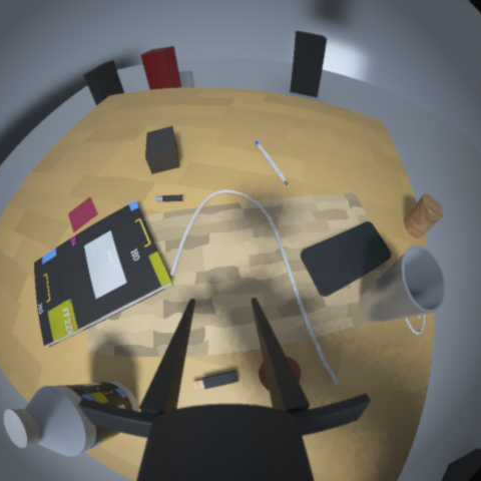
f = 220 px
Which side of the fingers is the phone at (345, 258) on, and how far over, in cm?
16.6 centimeters right
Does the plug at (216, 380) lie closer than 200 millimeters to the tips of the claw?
Yes
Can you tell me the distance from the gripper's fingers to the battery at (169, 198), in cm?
~20.2 centimeters
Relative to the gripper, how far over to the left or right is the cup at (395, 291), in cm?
16.3 centimeters right
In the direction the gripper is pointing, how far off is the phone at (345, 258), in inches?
~3.2 inches
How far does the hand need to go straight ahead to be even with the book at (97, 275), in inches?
~3.1 inches
